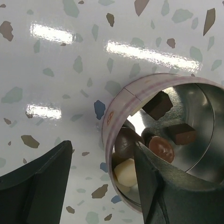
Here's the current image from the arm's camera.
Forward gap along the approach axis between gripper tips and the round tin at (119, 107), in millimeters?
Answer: Approximately 32 mm
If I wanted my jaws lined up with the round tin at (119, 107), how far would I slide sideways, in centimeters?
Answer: Right by 1.5 cm
